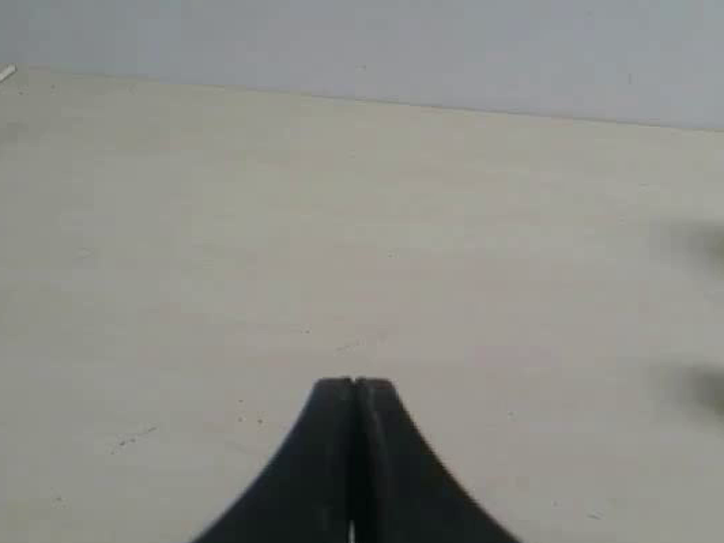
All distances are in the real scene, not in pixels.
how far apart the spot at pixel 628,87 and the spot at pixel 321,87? As the crow flies, the spot at pixel 628,87 to the spot at pixel 321,87 is 28.9 cm.
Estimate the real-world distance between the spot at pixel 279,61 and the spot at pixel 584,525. Going straight from the spot at pixel 279,61 to the spot at pixel 584,525 covers 48.5 cm.
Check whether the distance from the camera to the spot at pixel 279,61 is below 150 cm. Yes.
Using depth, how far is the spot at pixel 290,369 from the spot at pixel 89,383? A straight line from the spot at pixel 290,369 to the spot at pixel 89,383 would be 10.1 cm long.
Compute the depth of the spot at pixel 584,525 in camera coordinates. The distance from the camera to the spot at pixel 584,525 is 29.8 cm.
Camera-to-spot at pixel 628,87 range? The scene depth at the spot at pixel 628,87 is 63.3 cm.
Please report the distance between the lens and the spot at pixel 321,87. From the viewpoint of this photo, the spot at pixel 321,87 is 64.4 cm away.
